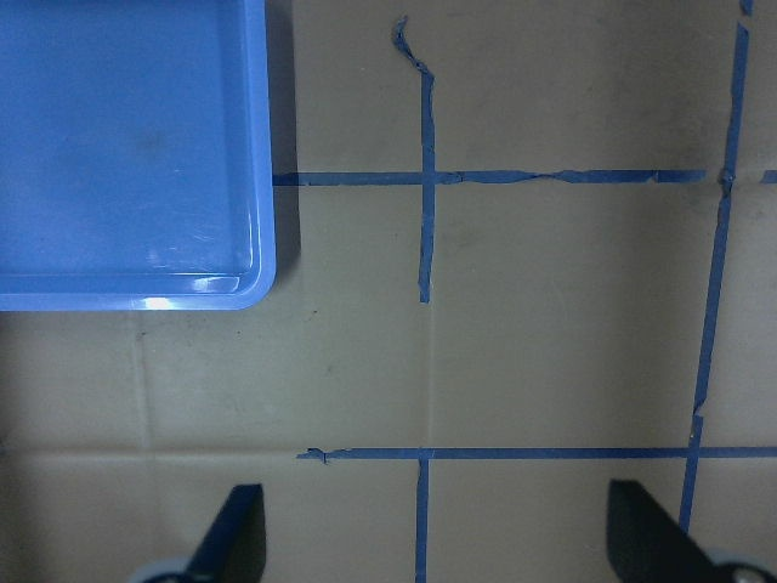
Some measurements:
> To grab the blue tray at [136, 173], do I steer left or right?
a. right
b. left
b
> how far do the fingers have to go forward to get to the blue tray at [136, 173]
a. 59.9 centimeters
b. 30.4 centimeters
b
